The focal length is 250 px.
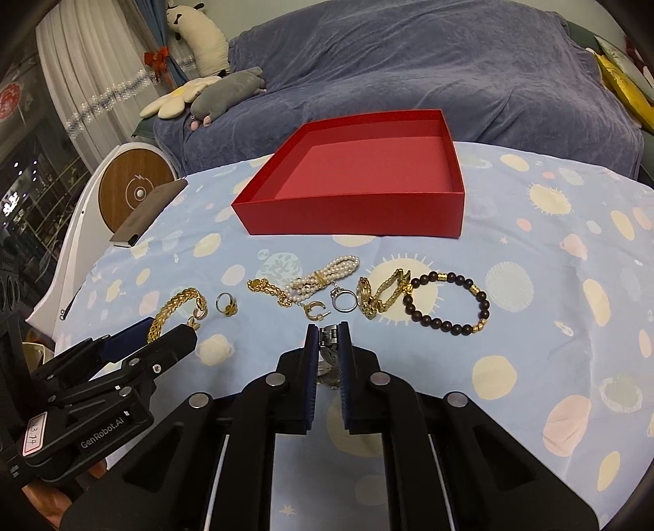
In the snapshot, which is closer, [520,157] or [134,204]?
[520,157]

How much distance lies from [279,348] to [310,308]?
4.3 centimetres

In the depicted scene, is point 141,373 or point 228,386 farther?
point 228,386

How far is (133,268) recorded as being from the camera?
1.128 feet

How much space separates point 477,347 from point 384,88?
2.642 ft

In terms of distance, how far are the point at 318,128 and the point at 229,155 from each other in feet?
2.380

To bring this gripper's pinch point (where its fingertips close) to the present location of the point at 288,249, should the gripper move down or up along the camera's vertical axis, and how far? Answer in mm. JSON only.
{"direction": "up", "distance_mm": 53}

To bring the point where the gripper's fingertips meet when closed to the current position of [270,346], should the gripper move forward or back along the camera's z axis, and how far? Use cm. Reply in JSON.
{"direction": "forward", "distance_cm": 6.5}

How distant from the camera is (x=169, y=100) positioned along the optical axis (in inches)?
36.68

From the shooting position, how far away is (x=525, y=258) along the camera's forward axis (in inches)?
6.92

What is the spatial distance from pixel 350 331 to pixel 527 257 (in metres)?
0.174

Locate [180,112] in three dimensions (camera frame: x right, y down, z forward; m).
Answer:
(-0.748, -0.781, 0.944)

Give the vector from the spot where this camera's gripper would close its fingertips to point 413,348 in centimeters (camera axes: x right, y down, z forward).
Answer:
(5.9, 2.2, 3.4)

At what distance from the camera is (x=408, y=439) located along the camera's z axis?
47 mm

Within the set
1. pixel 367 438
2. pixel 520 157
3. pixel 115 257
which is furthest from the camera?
pixel 115 257

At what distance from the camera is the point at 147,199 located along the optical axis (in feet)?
1.683

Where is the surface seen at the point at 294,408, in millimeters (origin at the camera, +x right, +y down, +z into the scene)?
(-10, 42, 66)

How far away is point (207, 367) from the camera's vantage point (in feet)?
0.632

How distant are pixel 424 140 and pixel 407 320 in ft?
0.995

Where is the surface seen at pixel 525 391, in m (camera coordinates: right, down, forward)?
(0.133, 0.085, 0.113)

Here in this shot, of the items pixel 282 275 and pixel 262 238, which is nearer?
pixel 282 275

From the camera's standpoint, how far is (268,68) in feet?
3.577

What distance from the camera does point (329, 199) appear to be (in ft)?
0.721

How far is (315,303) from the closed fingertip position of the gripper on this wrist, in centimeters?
8.0

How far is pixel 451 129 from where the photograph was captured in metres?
0.615

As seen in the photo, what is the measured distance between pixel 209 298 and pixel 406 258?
7.92 inches

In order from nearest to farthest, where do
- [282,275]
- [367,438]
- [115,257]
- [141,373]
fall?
1. [141,373]
2. [367,438]
3. [282,275]
4. [115,257]
